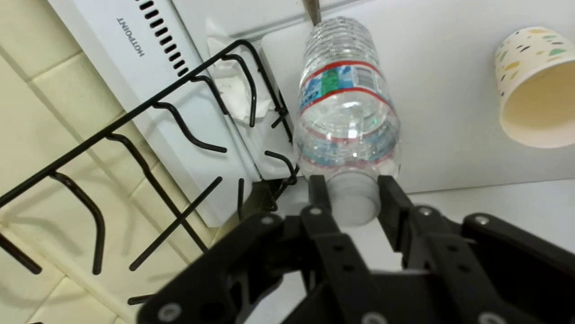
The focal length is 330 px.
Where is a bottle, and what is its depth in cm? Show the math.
Position in the image: (346, 103)
Opposite edges: (298, 111), (397, 115)
Size in the image = sqrt((397 - 298)^2 + (115 - 111)^2) = 99 px
Actual size ≈ 5.6 cm
Depth = focal length * actual size / size in the image = 330 * 5.6 / 99 = 18.7 cm
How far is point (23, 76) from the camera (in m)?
0.331
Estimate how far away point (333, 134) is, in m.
0.181
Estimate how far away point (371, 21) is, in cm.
37.9
